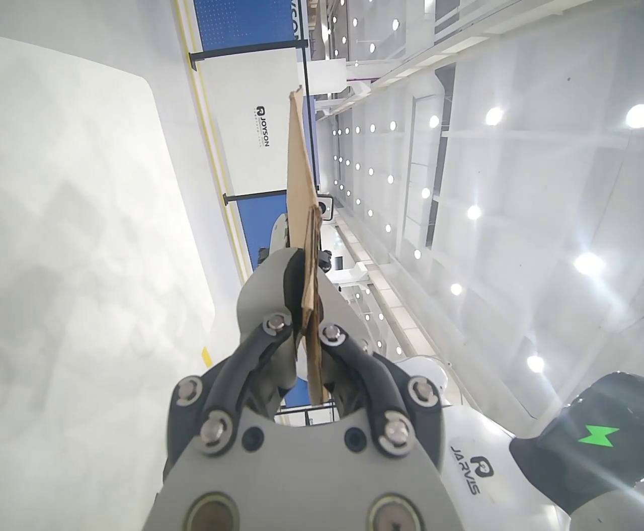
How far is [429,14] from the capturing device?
160.96 inches

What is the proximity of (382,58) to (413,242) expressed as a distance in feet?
14.875

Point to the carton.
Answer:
[303,201]

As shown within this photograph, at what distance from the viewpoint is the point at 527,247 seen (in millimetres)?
3635

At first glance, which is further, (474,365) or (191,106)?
(474,365)

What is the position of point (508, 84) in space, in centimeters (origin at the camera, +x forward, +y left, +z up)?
(346.5, -314.9, 291.6)

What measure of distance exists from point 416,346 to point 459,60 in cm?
603.4

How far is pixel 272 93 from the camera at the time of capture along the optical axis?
8.213 feet

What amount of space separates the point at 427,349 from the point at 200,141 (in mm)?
6131

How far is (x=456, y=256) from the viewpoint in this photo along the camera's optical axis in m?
4.996

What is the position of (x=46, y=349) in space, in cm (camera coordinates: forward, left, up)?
(22.2, 26.4, -8.0)

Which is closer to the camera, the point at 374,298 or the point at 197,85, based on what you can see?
the point at 197,85

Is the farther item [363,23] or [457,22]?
[363,23]

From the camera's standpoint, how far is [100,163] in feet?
1.048

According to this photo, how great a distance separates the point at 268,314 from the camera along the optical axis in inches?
3.85

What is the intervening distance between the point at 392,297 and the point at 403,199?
270.7 centimetres

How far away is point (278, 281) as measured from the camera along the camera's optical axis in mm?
109

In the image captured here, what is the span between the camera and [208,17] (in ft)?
7.092
